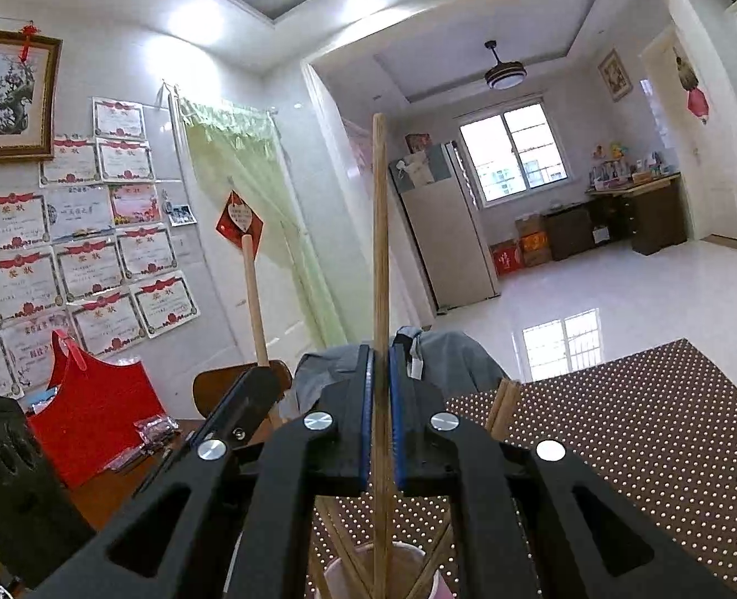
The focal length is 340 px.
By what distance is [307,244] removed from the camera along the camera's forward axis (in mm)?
2201

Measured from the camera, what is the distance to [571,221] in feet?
11.634

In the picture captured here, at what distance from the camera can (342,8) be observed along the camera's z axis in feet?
5.112

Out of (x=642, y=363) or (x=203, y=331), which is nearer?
(x=642, y=363)

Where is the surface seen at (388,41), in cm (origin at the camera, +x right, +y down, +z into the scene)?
(12.5, -179.7, 190.0)

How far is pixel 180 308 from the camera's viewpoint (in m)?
1.214

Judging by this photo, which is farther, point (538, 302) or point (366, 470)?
point (538, 302)

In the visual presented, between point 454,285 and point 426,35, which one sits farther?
point 454,285

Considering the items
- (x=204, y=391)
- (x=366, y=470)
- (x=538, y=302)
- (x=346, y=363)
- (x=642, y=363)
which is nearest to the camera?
(x=366, y=470)

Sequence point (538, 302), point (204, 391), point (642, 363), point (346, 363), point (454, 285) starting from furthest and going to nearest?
point (454, 285) → point (538, 302) → point (204, 391) → point (346, 363) → point (642, 363)

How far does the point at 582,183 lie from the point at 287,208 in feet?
11.950

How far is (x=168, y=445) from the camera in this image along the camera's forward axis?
69.8 centimetres

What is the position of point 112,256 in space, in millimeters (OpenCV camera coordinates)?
(-909, -129, 960)

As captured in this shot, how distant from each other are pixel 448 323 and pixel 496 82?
2.388 metres

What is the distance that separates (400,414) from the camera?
88mm

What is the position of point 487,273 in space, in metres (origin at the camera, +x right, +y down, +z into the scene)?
(1.235, -0.259, 3.398)

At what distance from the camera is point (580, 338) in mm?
1942

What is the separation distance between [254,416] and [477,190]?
4394 mm

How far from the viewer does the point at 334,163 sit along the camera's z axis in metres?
2.076

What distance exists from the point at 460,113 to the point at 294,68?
2.626 meters

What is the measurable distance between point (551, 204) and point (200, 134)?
3973mm

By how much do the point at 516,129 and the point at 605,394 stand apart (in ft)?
13.954

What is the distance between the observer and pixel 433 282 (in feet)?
11.793
